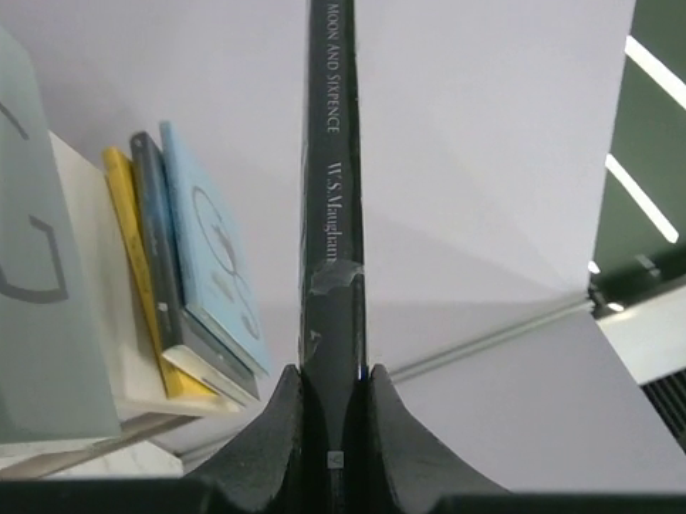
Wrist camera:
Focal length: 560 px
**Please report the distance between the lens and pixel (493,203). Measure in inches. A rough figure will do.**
That's 34 in.

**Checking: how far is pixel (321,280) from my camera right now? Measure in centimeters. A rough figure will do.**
Roughly 14 cm.

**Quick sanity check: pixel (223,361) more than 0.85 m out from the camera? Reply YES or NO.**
NO.

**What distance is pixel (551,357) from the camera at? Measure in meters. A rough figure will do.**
About 1.10 m.

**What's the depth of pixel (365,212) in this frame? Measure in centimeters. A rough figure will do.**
The depth is 80 cm.

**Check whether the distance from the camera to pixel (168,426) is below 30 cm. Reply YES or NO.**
NO.

